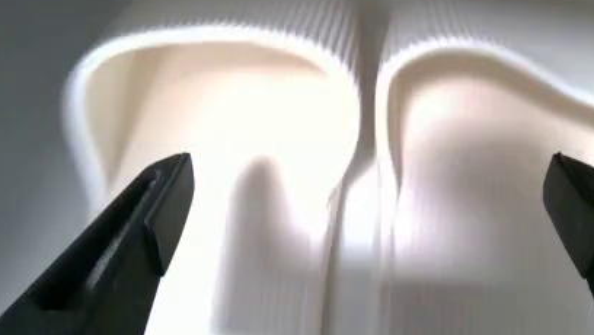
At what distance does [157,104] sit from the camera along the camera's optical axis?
0.614ft

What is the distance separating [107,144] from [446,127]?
0.123 metres

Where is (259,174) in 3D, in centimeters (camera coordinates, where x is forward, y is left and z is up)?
(17.1, 1.3, -0.2)

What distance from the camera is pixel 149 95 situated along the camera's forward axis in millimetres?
189

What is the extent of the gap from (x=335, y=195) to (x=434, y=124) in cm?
4.6

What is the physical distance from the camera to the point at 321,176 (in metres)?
0.170

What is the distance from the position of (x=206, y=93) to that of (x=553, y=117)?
13.1 centimetres

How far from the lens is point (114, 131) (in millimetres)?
180

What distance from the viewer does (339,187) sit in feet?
0.545

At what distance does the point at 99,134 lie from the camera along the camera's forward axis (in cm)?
17.6

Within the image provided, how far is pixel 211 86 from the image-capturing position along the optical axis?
188mm

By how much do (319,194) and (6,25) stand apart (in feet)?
0.516

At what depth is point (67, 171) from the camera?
18.2cm

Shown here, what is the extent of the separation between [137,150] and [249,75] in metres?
0.050

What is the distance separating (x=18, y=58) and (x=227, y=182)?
11.0 centimetres

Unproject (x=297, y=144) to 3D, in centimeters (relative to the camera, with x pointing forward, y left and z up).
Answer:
(17.5, 0.0, 0.8)

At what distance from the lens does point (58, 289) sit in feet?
0.270

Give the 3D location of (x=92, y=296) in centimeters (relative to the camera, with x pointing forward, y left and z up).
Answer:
(8.1, 3.3, -2.1)
